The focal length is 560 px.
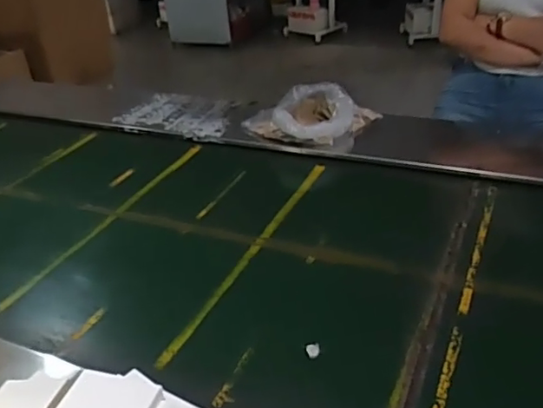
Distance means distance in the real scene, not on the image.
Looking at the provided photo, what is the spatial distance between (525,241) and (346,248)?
0.52m

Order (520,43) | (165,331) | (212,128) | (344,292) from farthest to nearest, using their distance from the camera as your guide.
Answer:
(212,128)
(520,43)
(165,331)
(344,292)

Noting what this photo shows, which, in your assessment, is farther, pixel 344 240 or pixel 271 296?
pixel 344 240

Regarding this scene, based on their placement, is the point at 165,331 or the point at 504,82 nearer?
the point at 165,331

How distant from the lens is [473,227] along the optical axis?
1061mm

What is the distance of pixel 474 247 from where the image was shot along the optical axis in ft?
3.35

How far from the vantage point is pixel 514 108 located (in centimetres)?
157.6

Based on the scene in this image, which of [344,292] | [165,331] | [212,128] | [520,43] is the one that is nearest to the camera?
[344,292]

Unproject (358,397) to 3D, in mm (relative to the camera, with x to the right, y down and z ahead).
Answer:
(120, 265, 765)

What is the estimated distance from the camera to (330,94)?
150.3cm

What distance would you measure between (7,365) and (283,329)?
0.41 metres

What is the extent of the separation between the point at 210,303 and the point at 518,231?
79.8 centimetres

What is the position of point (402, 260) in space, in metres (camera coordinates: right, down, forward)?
(0.240, 0.104, 1.017)

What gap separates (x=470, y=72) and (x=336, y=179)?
1.581 feet

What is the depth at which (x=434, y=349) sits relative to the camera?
82.2 cm

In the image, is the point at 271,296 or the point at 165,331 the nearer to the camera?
the point at 271,296

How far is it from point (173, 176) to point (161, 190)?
48 millimetres

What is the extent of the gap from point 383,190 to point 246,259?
34.6cm

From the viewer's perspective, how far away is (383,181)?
1214 mm

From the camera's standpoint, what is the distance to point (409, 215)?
1.10m

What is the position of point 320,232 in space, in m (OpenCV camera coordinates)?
(0.097, 0.056, 1.097)

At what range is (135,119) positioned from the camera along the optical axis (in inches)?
63.52

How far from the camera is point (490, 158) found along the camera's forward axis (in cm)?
167.2
